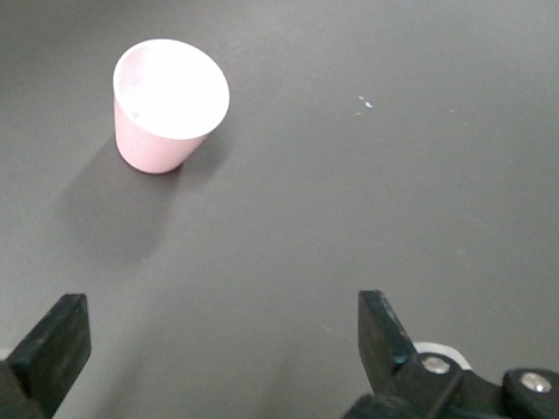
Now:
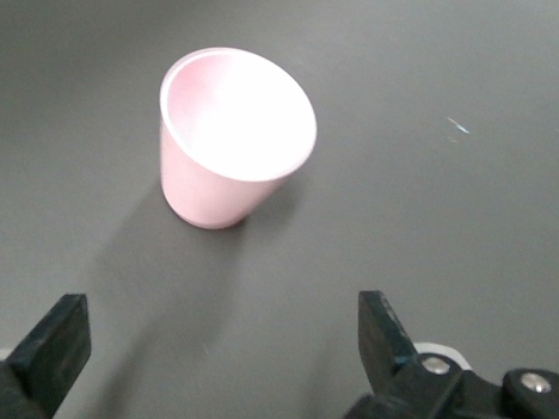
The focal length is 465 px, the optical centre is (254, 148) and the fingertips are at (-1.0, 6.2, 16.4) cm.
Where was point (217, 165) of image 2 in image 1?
[155, 128]
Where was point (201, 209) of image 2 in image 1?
[144, 159]
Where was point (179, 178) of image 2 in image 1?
[128, 136]
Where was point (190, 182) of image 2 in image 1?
[135, 140]
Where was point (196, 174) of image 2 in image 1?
[139, 135]
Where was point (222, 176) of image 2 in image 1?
[159, 136]
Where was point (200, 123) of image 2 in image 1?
[143, 96]
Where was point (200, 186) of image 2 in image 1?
[142, 143]
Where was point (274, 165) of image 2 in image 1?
[197, 127]
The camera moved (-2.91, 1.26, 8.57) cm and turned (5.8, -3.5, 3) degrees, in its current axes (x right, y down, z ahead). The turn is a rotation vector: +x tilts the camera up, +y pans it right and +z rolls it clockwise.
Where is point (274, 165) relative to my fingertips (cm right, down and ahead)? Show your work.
In image 1: (197, 127)
Lens distortion: small
With the camera's turn undone = (197, 127) rotated by (-5.8, 3.5, -3) degrees = (226, 176)
Disparity in x = 226 - 274 = -48 px
Pixels from centre = 226 - 254 = -28 px
Depth = (focal length * move right - pixels from centre * move ahead) / disparity = (465 * (-2.91) - (-28) * 8.57) / (-48) = (-1353.15 - (-239.96)) / (-48) = -1113.19 / (-48) = 23.2 cm
Right of the camera = (x - centre x) * depth / focal length = (274 - 254) * 23.2 / 465 = 1.0 cm
Down from the camera = (y - centre y) * depth / focal length = (165 - 148) * 23.2 / 465 = 0.8 cm
Offset = (right, down, depth) - fingertips = (1.0, 0.8, 23.2) - (-1.0, 6.2, 16.4) = (2.0, -5.4, 6.8) cm
Would closing now pinch that exact spot? no
